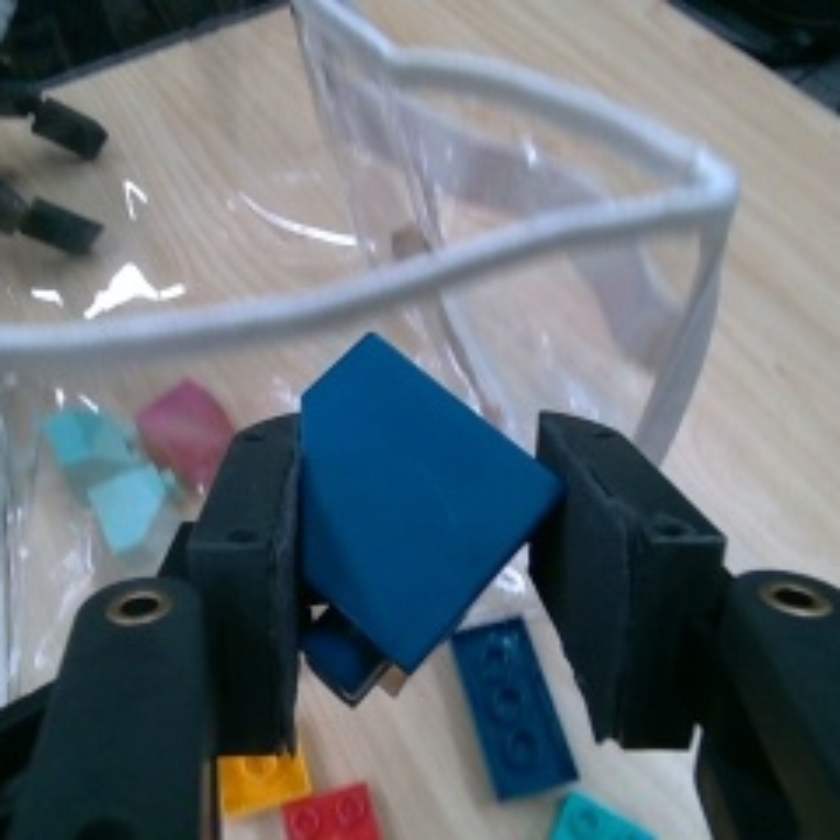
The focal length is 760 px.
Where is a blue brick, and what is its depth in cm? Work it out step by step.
Location: (516, 726)
Edge pixels: (477, 720), (546, 695)
Span in the image = sqrt((546 - 477)^2 + (720 - 695)^2) = 73 px
True span ≈ 2.8 cm
Distance from the camera = focal length * true span / span in the image = 760 * 2.8 / 73 = 29.2 cm
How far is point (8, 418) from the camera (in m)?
0.373
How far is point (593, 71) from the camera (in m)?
0.512
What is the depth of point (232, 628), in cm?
7.0
